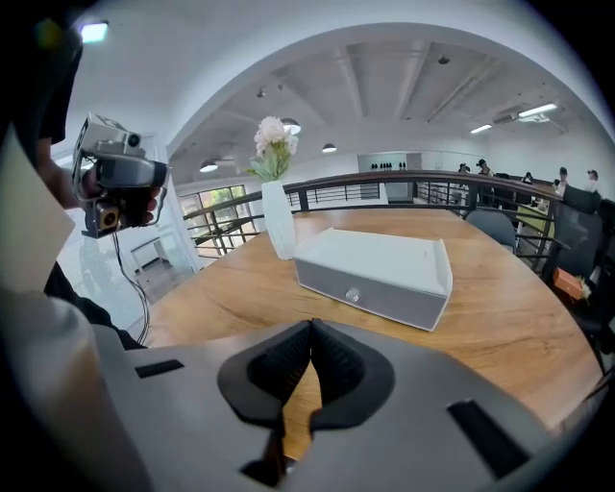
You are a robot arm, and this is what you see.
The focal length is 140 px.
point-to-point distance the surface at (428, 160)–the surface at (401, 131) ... 1.69 m.
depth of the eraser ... Not in this picture.
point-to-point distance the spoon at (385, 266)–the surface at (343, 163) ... No spoon visible.
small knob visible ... 1.
